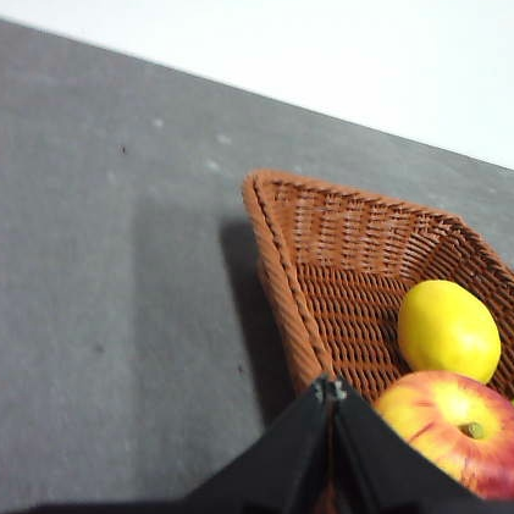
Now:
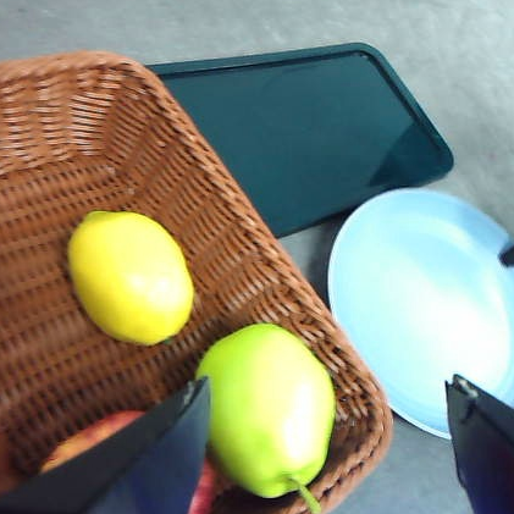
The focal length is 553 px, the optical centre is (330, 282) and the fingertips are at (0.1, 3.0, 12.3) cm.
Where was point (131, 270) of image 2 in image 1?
[456, 315]
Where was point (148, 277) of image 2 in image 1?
[468, 326]
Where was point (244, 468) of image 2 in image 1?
out of view
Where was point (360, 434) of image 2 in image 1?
out of view
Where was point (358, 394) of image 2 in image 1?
out of view
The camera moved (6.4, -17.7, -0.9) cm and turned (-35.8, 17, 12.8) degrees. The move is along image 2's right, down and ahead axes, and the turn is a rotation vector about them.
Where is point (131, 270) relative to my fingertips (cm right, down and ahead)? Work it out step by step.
Match in image 1: (456, 315)
Lens distortion: small
Corrected for the turn = (456, 315) rotated by (35.8, -17, -12.8) degrees = (253, -80)
Shift in y = -80 - 270 = -350 px
Pixels from centre = -80 - 282 = -362 px
Depth = (focal length × move down - pixels from centre × move ahead) / shift = (553 × (-17.7) - (-362) × (-0.9)) / (-350) = (-9788.1 - 325.8) / (-350) = -10113.9 / (-350) = 28.9 cm
Right of the camera = (x - centre x) × depth / focal length = (131 - 330) × 28.9 / 553 = -10.4 cm
Down from the camera = (y - centre y) × depth / focal length = (270 - 282) × 28.9 / 553 = -0.6 cm
From the fingertips = (right, down, depth) - fingertips = (-10.4, -0.6, 28.9) - (0.1, 3.0, 12.3) = (-10.5, -3.6, 16.6) cm
Between the fingers? no
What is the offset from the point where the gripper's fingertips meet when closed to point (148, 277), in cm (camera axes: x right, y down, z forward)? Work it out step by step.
Match in image 1: (468, 326)
Lens distortion: small
Corrected for the turn = (468, 326) rotated by (35.8, -17, -12.8) degrees = (269, -67)
Shift in y = -67 - 277 = -344 px
Pixels from centre = -67 - 282 = -349 px
Depth = (focal length × move down - pixels from centre × move ahead) / shift = (553 × (-17.7) - (-349) × (-0.9)) / (-344) = (-9788.1 - 314.1) / (-344) = -10102.2 / (-344) = 29.4 cm
Right of the camera = (x - centre x) × depth / focal length = (148 - 330) × 29.4 / 553 = -9.7 cm
Down from the camera = (y - centre y) × depth / focal length = (277 - 282) × 29.4 / 553 = -0.3 cm
From the fingertips = (right, down, depth) - fingertips = (-9.7, -0.3, 29.4) - (0.1, 3.0, 12.3) = (-9.8, -3.3, 17.1) cm
Between the fingers? no
